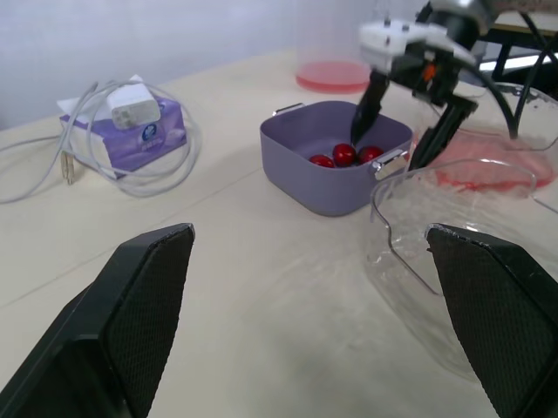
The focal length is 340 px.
The camera sees the surface at column 519, row 319 at a depth of 0.065 m.
Between the surface at column 329, row 293 and the surface at column 114, row 144, the nearer to the camera turns out to be the surface at column 329, row 293.
The surface at column 107, row 132 sits 0.404 m from the camera.
From where the picture was taken, the surface at column 286, row 190 is about 0.377 m away.
